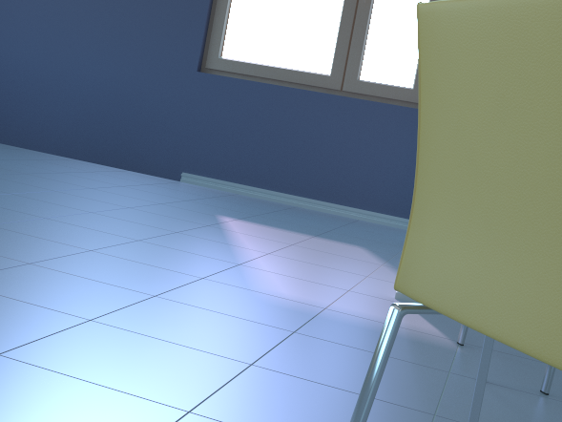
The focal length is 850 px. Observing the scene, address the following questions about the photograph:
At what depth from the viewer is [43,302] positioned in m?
1.99

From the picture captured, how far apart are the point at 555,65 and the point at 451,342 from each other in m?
1.63

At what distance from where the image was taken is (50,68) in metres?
5.63

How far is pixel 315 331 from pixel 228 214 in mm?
2079

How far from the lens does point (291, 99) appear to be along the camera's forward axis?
518 centimetres

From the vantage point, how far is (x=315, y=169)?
5.17 meters

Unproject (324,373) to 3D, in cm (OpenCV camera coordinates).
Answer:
(9, 35, 185)

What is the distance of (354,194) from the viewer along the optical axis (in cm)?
511

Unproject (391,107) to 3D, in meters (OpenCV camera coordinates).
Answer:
(0.66, -0.62, 5.02)

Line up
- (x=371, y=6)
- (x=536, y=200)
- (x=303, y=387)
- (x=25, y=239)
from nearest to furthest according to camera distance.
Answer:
(x=536, y=200) → (x=303, y=387) → (x=25, y=239) → (x=371, y=6)

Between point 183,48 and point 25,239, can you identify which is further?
point 183,48

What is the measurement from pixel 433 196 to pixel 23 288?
52.4 inches

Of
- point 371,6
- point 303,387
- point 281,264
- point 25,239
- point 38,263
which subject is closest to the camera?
point 303,387

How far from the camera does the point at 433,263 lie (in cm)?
103

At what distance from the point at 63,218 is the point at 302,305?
1171 mm

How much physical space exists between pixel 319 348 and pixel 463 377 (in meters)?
0.34

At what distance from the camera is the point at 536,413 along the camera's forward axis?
6.10ft

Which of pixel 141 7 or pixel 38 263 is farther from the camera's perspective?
pixel 141 7

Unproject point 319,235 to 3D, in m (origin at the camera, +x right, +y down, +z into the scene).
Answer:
(0.18, 0.11, 4.07)

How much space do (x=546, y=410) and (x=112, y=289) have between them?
1100 mm

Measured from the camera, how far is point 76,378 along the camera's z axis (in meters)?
1.54

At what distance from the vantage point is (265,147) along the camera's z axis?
5246 millimetres

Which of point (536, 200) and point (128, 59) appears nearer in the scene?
point (536, 200)
